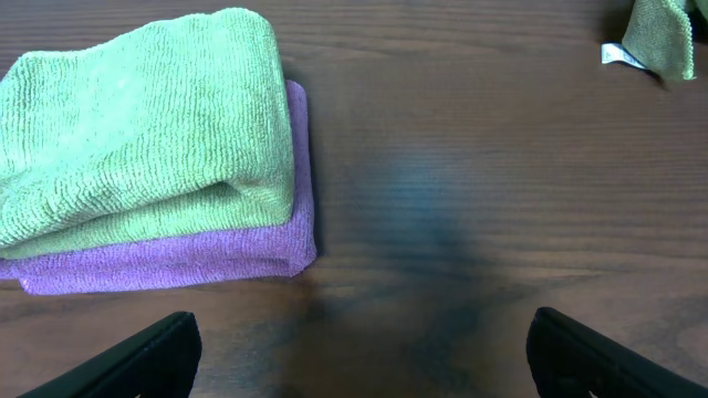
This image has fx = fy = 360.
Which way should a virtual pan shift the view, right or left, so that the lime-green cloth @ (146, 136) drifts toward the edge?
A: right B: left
A
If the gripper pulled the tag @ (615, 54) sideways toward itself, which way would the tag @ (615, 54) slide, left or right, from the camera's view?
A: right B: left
B
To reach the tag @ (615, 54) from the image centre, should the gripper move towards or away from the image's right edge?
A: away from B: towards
B
